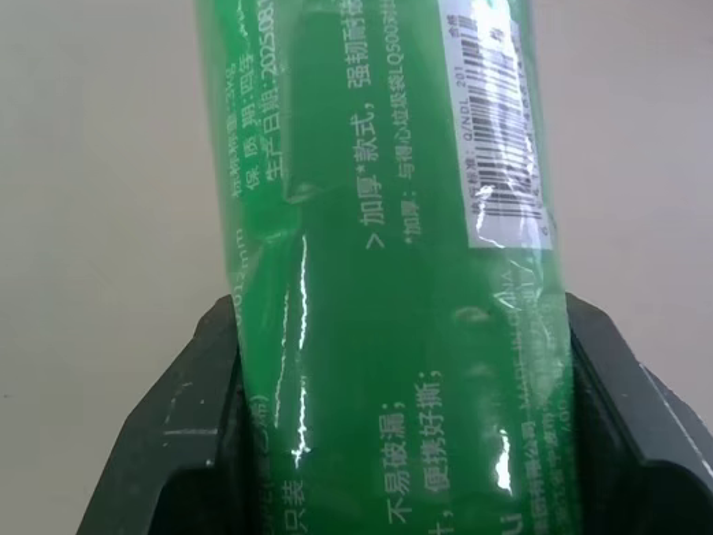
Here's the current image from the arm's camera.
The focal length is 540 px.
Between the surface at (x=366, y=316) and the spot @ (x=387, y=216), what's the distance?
approximately 1.2cm

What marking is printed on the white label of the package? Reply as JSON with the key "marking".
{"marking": "barcode"}

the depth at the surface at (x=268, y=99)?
approximately 6.5cm

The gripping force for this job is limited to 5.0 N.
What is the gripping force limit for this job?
5.0 N

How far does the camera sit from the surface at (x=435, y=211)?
approximately 6.2cm

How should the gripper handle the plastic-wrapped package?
Grip it firmly but gently so the thin plastic wrap doesn't tear or slip.

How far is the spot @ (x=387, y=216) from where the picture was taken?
approximately 6.1cm

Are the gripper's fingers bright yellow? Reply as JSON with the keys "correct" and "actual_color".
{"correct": false, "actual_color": "black or dark grey"}

